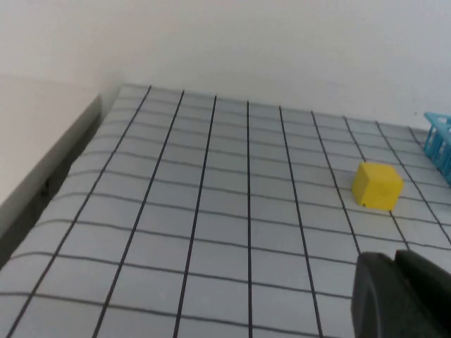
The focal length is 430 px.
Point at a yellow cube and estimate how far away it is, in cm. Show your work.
Location: (378, 184)
Edge pixels: (354, 179), (399, 192)
Apparent size = sqrt((399 - 354)^2 + (192 - 179)^2) = 47 px
Real size ≈ 4.7 cm
Distance = focal length * real size / apparent size = 430 * 4.7 / 47 = 43.0 cm
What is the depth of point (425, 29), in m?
0.591
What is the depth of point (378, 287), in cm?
9.2
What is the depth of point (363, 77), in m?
0.632
